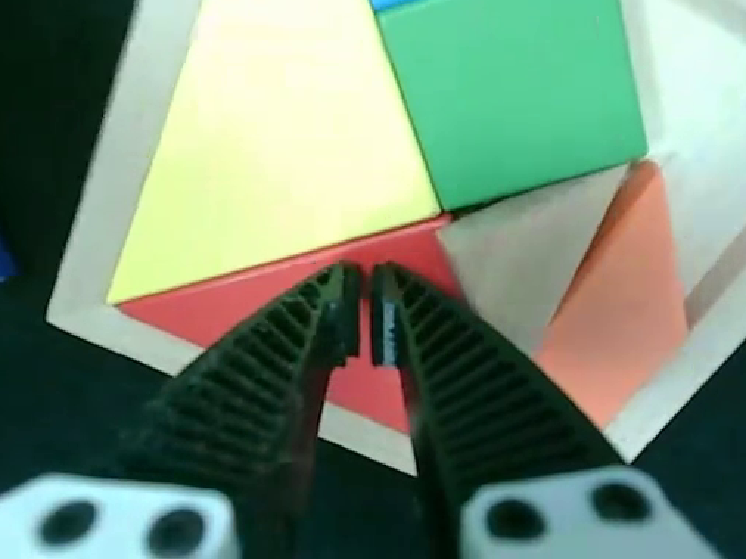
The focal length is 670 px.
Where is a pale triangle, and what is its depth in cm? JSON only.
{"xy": [516, 252], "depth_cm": 12.0}
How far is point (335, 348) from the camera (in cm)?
11.8
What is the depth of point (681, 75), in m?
0.114
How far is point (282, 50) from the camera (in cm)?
11.2
